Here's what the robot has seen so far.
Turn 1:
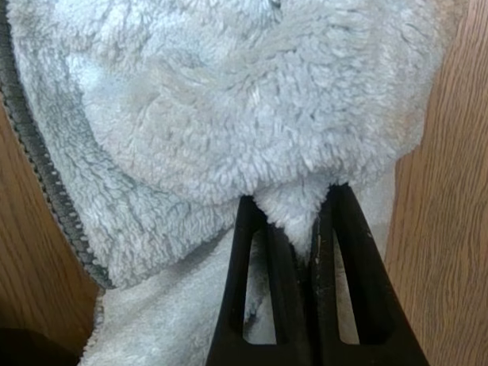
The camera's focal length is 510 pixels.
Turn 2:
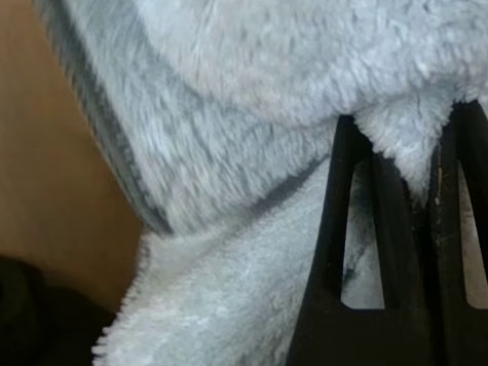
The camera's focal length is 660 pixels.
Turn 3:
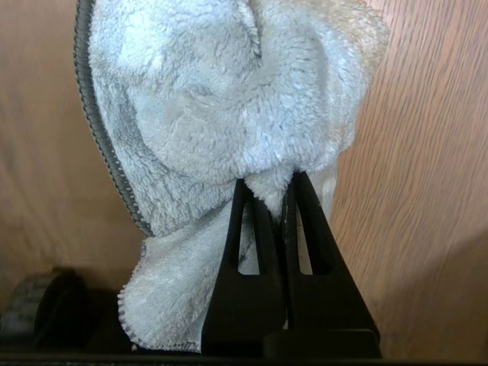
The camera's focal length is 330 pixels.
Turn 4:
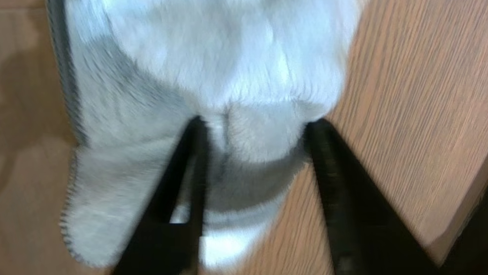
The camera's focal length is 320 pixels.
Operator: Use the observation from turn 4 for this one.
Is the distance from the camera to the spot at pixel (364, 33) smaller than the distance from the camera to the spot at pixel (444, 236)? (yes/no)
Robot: Yes
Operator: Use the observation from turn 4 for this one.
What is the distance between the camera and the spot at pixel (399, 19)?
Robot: 9.7 in, roughly.
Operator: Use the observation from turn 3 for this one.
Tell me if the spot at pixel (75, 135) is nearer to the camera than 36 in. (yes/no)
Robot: Yes
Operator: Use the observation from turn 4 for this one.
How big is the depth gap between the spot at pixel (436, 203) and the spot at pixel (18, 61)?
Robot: Around 8.4 in, I think.
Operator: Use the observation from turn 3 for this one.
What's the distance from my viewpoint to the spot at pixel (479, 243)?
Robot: The spot at pixel (479, 243) sits about 20.6 in away.
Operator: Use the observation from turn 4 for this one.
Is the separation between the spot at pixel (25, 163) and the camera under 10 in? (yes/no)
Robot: Yes
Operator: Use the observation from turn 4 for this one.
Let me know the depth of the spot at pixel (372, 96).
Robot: 10.8 in, roughly.
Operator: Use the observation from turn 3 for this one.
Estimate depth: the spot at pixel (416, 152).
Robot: The camera is 18.1 in from the spot at pixel (416, 152).
